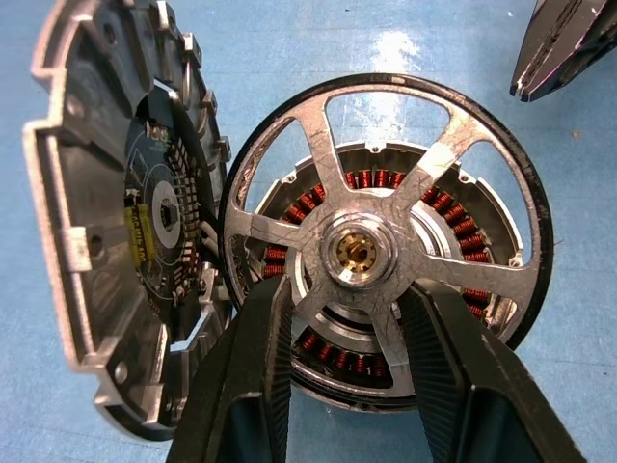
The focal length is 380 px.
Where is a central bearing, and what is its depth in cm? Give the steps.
Pixel: (359, 250)
Endpoints: (347, 214), (371, 286)
Size in the image = sqrt((371 - 347)^2 + (286 - 214)^2) = 76 px
Real size: about 1.8 cm
Depth = focal length * real size / size in the image = 380 * 1.8 / 76 = 9.0 cm
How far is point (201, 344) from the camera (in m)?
0.093
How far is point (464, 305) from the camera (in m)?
0.076
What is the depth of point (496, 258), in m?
0.119
